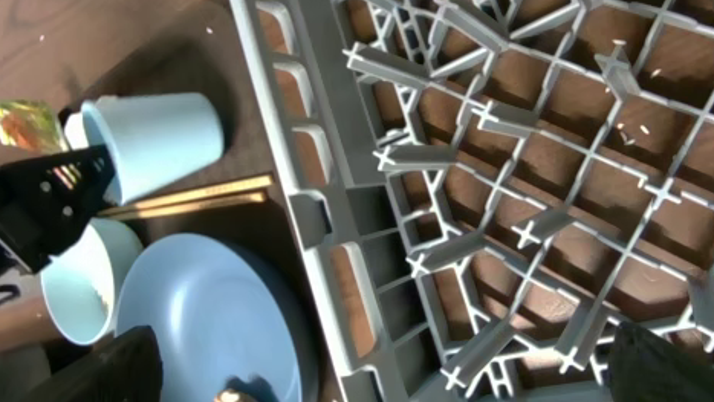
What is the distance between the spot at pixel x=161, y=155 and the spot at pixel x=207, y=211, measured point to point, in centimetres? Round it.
8 centimeters

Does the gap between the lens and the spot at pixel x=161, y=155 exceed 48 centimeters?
no

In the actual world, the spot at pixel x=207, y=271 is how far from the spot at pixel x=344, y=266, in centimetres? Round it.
16 centimeters

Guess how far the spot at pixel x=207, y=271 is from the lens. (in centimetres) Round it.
43 centimeters

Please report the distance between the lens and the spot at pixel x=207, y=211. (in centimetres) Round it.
44 centimeters

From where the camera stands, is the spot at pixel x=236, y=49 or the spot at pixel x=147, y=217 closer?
the spot at pixel x=236, y=49

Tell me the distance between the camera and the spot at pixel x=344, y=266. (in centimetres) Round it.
32 centimeters

